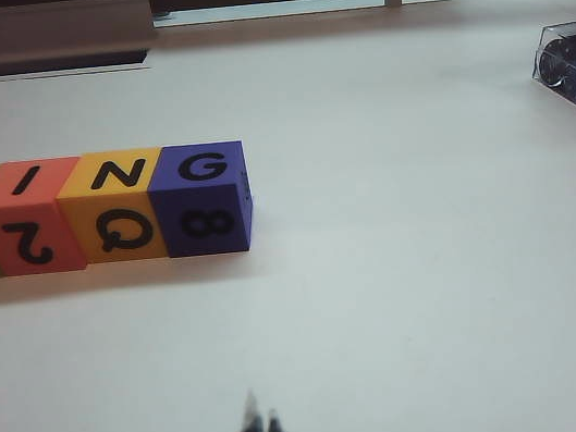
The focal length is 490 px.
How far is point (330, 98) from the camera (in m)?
0.499
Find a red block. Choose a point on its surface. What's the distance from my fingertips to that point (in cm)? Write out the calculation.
Where the fingertips would meet: pixel (263, 430), depth ≈ 9.6 cm
Red block: pixel (16, 218), depth ≈ 29.1 cm
Forward = object depth - fingertip depth = 29.1 - 9.6 = 19.5 cm
Right of the fingertips ≈ -16.3 cm
Down from the fingertips ≈ -4.9 cm
Distance = sqrt(forward^2 + right^2 + down^2) = sqrt(19.5^2 + (-16.3)^2 + (-4.9)^2) = 25.9 cm
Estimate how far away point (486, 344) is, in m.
0.254
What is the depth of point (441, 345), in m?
0.255
